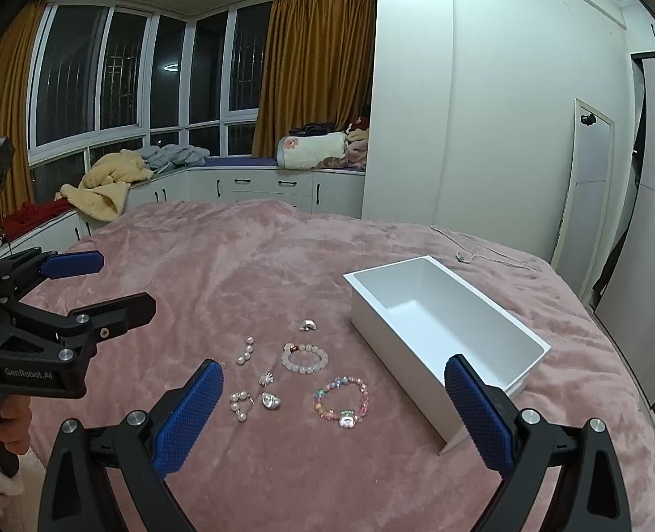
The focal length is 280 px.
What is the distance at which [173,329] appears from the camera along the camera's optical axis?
391 mm

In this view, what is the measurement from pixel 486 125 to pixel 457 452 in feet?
4.708

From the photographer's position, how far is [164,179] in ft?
5.582

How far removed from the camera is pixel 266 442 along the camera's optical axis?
269mm

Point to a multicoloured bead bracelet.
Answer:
(341, 398)

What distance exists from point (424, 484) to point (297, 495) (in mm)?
142

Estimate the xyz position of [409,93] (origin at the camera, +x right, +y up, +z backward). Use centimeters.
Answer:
(38.8, 84.2, -109.8)

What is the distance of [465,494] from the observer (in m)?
0.198

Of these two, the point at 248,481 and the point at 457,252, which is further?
the point at 457,252

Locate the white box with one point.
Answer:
(447, 335)

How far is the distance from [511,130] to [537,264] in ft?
2.826

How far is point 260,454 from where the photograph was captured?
25.4 centimetres

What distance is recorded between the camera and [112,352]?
33.0 centimetres

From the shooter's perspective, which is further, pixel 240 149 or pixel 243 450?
pixel 240 149

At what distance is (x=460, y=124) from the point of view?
3.727 ft

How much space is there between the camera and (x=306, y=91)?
1.933 metres

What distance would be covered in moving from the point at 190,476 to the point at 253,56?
2.931 metres

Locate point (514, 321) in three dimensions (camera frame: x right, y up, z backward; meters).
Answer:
(0.271, -0.077, -0.326)

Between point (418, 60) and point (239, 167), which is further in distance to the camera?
point (239, 167)
